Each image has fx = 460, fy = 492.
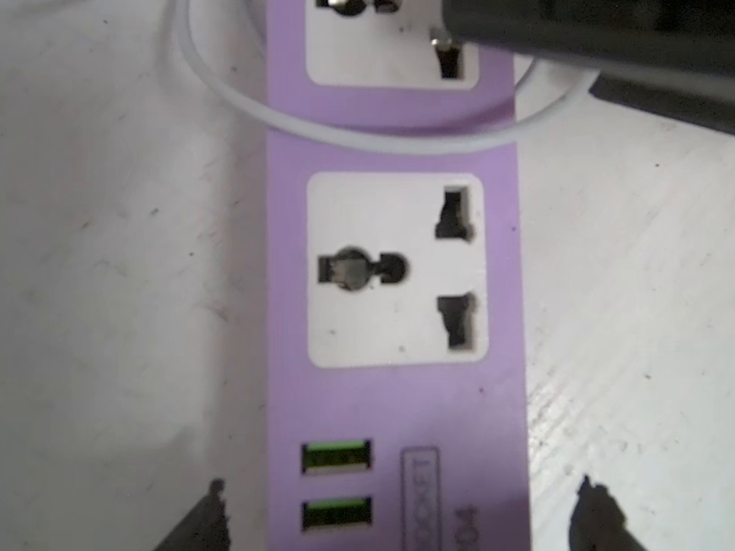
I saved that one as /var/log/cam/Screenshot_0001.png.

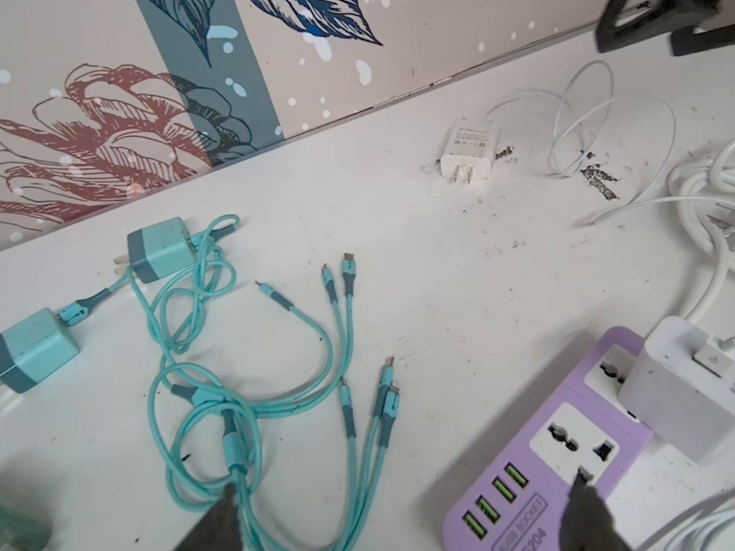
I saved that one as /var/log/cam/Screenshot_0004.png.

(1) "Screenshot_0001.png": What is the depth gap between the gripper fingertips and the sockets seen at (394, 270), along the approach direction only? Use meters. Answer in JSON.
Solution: {"result_m": 0.015}
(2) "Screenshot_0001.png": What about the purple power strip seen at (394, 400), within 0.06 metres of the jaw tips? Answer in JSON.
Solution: {"result": true}
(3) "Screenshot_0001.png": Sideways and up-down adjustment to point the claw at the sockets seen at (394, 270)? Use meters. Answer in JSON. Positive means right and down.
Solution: {"right_m": 0.001, "down_m": -0.046}
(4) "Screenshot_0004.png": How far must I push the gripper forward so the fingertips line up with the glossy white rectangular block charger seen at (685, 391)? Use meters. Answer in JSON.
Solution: {"result_m": 0.097}
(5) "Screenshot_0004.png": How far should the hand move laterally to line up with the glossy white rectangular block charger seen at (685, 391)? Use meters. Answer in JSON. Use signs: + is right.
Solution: {"right_m": 0.134}
